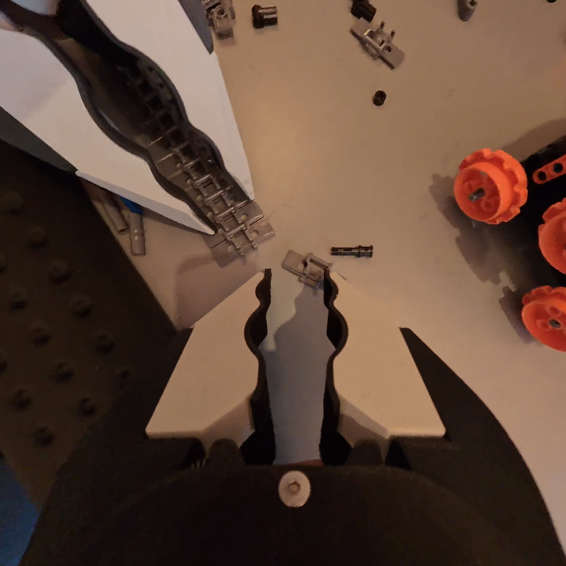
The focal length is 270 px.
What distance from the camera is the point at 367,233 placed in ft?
0.551

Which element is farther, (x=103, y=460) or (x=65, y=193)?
(x=65, y=193)

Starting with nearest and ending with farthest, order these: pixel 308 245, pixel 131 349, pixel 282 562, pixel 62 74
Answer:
pixel 282 562
pixel 62 74
pixel 131 349
pixel 308 245

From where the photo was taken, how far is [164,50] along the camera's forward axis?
10.8 cm

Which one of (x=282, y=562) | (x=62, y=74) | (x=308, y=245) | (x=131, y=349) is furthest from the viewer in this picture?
(x=308, y=245)

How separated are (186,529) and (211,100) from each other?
0.463ft

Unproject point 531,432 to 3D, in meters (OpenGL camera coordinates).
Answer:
(0.146, -0.088, -0.147)

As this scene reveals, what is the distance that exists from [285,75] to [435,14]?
0.109 m

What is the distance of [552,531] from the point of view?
1.67 inches

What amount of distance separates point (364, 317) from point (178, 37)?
0.398 feet

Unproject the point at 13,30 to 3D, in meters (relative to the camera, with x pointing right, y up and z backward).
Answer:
(-0.082, 0.077, -0.095)

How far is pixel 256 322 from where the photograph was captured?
0.100m

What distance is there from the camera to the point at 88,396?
139mm

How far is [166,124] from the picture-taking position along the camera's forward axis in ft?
0.582

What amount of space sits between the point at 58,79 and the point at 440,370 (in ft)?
0.507

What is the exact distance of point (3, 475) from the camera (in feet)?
0.543

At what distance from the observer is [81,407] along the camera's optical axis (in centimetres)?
13.8

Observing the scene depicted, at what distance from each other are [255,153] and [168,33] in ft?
0.248

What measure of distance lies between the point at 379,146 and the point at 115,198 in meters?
0.165

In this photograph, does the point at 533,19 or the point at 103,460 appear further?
the point at 533,19

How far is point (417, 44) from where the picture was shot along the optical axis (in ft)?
0.605

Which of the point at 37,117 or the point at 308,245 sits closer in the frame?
the point at 37,117

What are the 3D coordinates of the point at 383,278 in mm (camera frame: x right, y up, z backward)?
(62, 2, -163)
